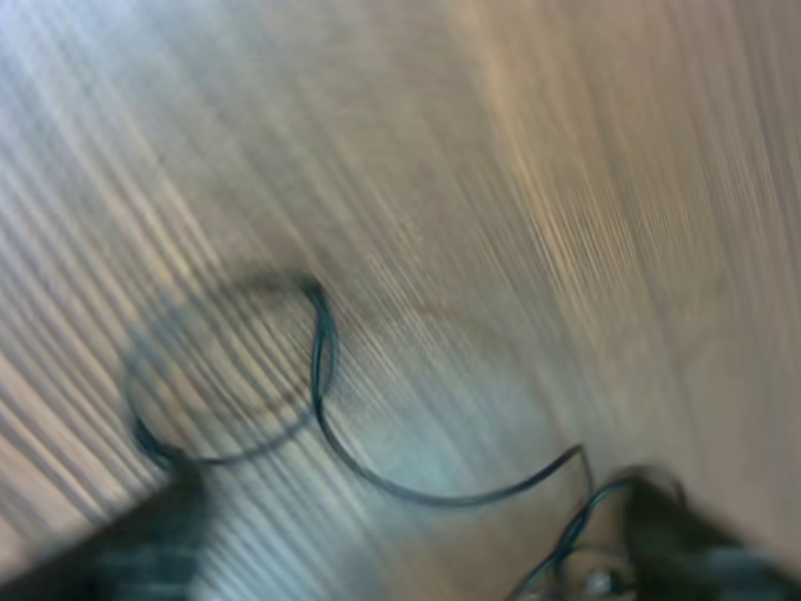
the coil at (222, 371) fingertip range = 14.8 centimetres
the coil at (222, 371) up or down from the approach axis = down
